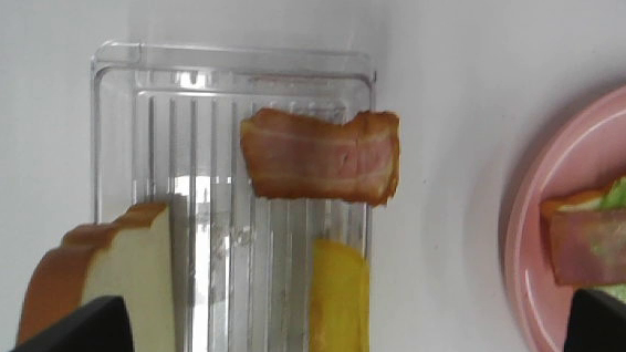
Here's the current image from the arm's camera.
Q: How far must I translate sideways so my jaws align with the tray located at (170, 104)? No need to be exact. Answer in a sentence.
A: For the fingers to line up with the tray located at (170, 104), the hand should shift 96 millimeters to the left.
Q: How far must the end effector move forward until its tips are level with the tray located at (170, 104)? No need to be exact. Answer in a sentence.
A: Measured along the approach axis, the fingertips are short of the tray located at (170, 104) by 199 millimeters.
